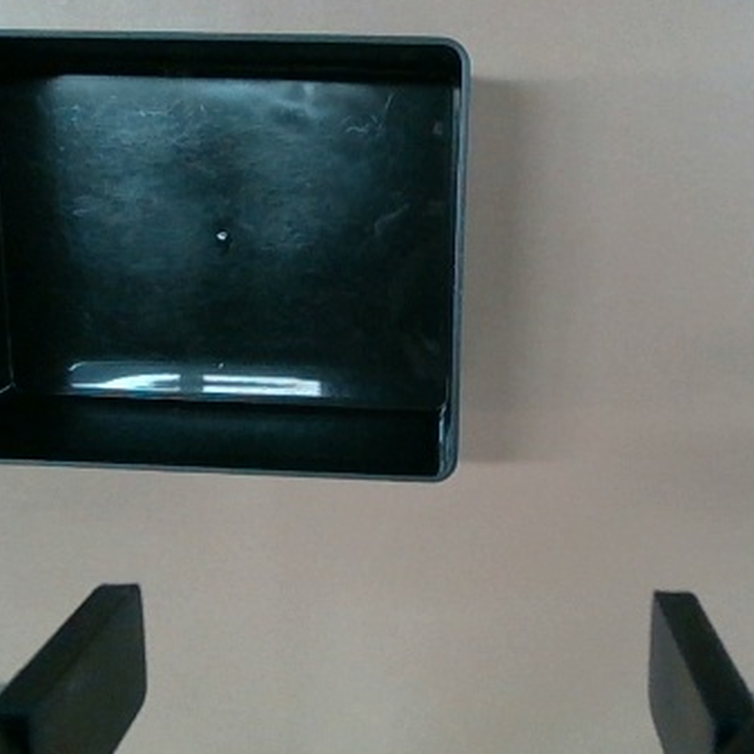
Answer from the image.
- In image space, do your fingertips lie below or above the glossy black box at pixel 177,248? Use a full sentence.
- The fingertips appear below the glossy black box at pixel 177,248 in the shot.
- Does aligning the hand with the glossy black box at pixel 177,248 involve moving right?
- nope
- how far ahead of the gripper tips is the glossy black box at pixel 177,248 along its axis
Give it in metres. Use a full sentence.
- The remaining forward travel before the fingers are even with the glossy black box at pixel 177,248 is 0.409 m.
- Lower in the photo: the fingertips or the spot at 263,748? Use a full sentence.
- The spot at 263,748 is lower in the photo.
